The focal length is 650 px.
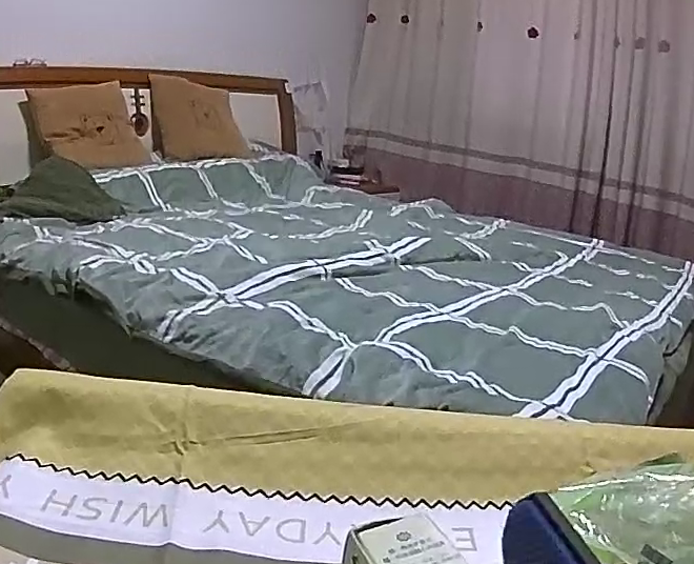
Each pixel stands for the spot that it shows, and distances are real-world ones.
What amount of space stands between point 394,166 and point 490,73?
0.765 metres

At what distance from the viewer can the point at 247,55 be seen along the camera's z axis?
298.2 cm

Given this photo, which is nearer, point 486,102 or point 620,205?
point 620,205

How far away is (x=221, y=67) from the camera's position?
2.871 meters

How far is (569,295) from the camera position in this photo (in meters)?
1.496

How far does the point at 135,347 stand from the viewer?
3.709 ft

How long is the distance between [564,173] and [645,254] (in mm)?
1012

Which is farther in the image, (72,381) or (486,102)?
(486,102)

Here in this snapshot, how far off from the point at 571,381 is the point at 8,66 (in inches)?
82.57

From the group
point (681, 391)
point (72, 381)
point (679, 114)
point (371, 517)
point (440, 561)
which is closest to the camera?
point (440, 561)

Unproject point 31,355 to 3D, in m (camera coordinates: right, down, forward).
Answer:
(-0.734, 0.166, 1.375)

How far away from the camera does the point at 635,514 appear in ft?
0.827

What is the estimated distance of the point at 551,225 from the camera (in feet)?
10.313

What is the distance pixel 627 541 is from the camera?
0.242m

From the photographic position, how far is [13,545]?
0.258m

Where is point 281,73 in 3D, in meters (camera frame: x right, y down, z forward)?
(-0.309, -1.070, 3.184)

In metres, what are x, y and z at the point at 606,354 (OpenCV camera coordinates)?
(0.472, 0.121, 1.099)

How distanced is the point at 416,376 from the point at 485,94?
2.686m

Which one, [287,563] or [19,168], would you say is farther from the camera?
[19,168]

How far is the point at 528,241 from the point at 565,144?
1226 mm

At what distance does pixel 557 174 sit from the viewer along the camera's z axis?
310.5 centimetres

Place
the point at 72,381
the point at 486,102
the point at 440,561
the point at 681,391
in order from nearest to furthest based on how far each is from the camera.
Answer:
the point at 440,561 < the point at 72,381 < the point at 681,391 < the point at 486,102

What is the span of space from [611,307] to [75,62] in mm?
2076
